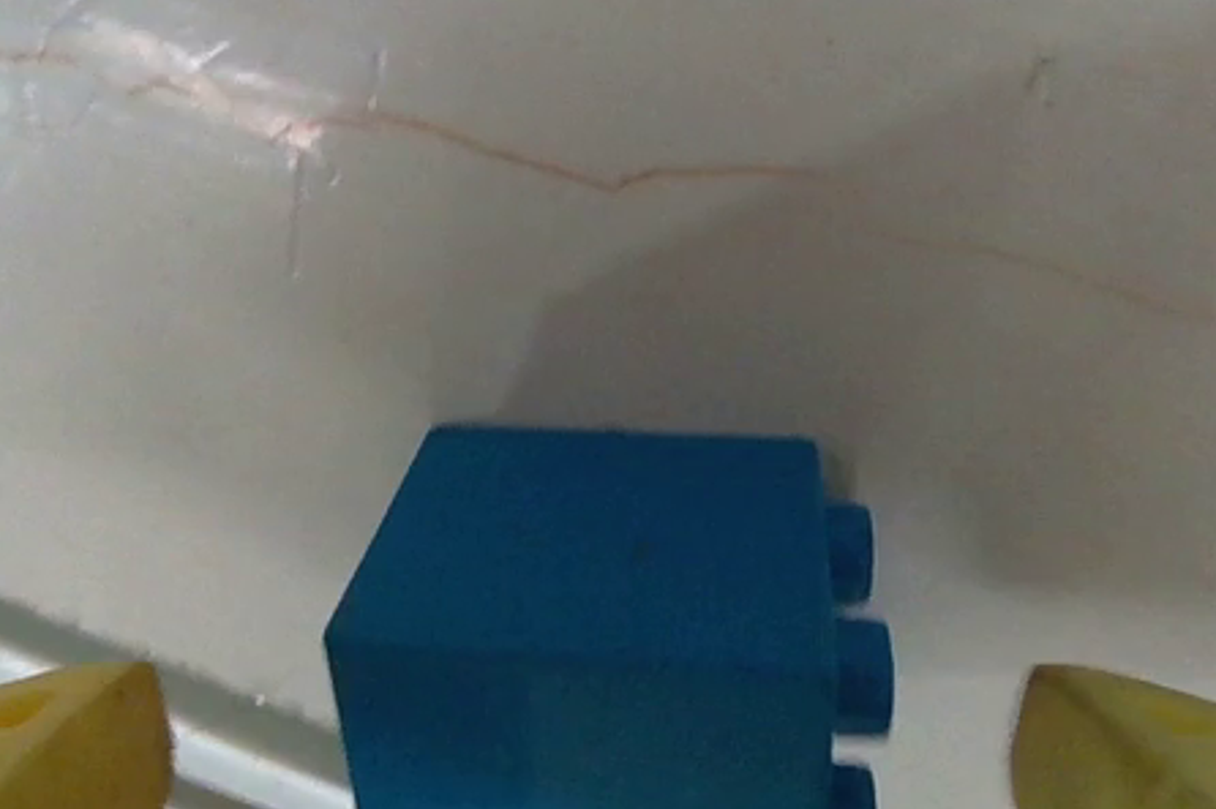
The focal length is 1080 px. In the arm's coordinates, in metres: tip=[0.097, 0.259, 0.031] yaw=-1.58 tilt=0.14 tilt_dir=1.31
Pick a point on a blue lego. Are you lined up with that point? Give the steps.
Blue lego: at (598, 668)
Going straight down, the gripper lands at: (593, 717)
Error right in the image ≈ 0.002 m
Error up in the image ≈ 0.015 m
Image right, in the arm's axes = (cos(yaw), sin(yaw)) = (cos(-1.58), sin(-1.58)) = (-0.009, -1.000)
Image up, in the arm's axes = (-sin(yaw), cos(yaw)) = (1.000, -0.009)
Move = error right * image right + error up * image up = 0.002 * (-0.009, -1.000) + 0.015 * (1.000, -0.009) = (0.015, -0.002) m
Target = tip + move = (0.097, 0.259) + (0.015, -0.002) = (0.112, 0.257) m
Length of the move = sqrt(0.015^2 + (-0.002)^2) = 0.015 m
Lined up (within 0.02 m)? 0.015 < 0.02, so yes
